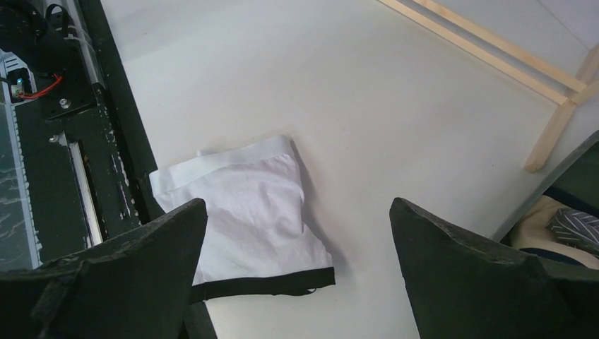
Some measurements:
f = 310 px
From the fingertips, the distance to the white cloth located at (261, 243) comes to 197 mm.
Relative to the gripper, the striped cloth located at (573, 224) is on the right.
In the gripper's forward direction, the gap from the tips to the striped cloth located at (573, 224) measures 80 mm.
